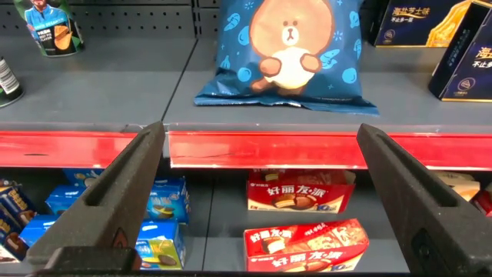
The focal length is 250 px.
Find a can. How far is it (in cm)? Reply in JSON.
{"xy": [44, 14], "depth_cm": 37.8}
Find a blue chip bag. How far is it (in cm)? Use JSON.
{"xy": [290, 42], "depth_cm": 26.5}
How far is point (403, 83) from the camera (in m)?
0.353
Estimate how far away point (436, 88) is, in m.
0.323
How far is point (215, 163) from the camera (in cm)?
27.6
